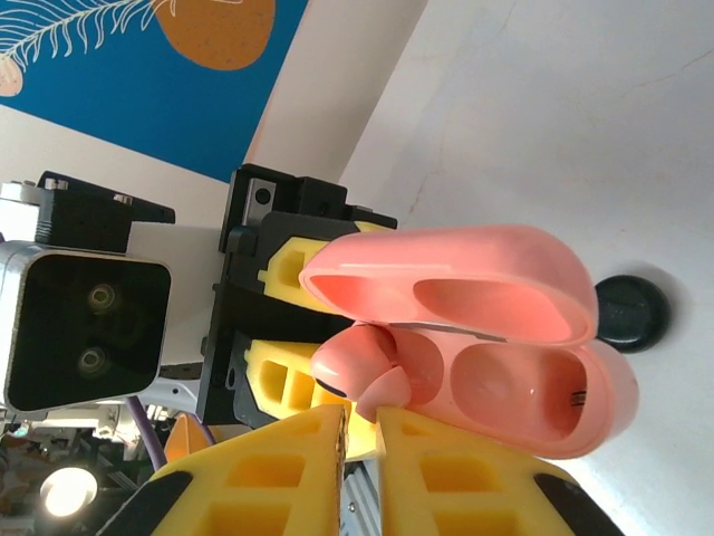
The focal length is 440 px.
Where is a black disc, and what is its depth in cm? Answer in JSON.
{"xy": [630, 313], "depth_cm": 26.0}
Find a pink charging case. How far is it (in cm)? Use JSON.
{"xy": [526, 396], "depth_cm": 8.0}
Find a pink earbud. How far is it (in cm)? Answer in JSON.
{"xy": [355, 360], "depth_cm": 9.2}
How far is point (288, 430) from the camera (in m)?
0.077
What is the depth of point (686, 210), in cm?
26.6
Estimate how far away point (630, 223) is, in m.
0.292
